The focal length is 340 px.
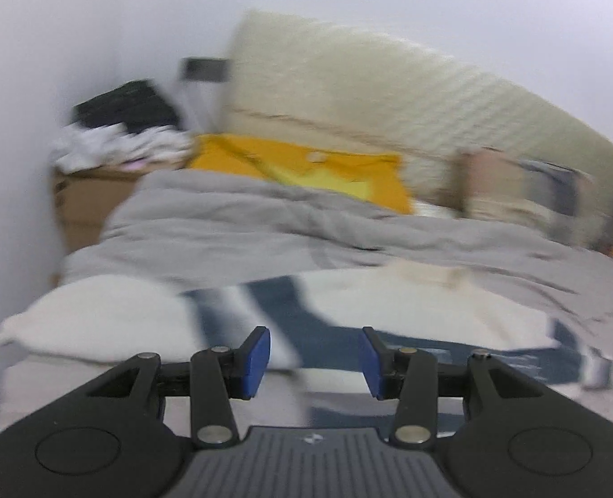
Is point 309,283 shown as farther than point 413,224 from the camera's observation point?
No

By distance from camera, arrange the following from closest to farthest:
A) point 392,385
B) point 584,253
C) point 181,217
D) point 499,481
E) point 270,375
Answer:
1. point 499,481
2. point 392,385
3. point 270,375
4. point 181,217
5. point 584,253

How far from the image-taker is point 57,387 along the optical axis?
0.282 meters

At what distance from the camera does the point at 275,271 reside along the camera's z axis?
57.3cm

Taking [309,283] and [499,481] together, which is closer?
[499,481]

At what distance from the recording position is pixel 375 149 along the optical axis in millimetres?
1063

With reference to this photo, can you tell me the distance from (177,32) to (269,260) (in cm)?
92.4

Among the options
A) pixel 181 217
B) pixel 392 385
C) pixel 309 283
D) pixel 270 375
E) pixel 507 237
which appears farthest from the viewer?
pixel 507 237

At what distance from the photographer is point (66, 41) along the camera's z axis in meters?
0.597

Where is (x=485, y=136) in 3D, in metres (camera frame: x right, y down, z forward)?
(0.638, -0.409, 1.029)

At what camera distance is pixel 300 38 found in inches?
35.38

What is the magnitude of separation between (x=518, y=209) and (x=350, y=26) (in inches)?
32.05

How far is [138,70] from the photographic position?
979 mm

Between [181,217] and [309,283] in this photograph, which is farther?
[181,217]

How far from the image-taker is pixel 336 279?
570 mm

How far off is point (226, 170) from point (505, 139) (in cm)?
97.7

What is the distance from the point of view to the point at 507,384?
0.076 m

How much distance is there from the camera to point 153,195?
0.649 meters

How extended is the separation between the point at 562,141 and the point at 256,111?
1181 millimetres

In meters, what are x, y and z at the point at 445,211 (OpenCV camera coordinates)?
(0.477, -0.132, 1.077)

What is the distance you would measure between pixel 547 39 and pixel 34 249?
1.935m

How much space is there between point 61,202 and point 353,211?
81.5cm

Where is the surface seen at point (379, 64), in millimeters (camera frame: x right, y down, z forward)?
(229, -591, 936)
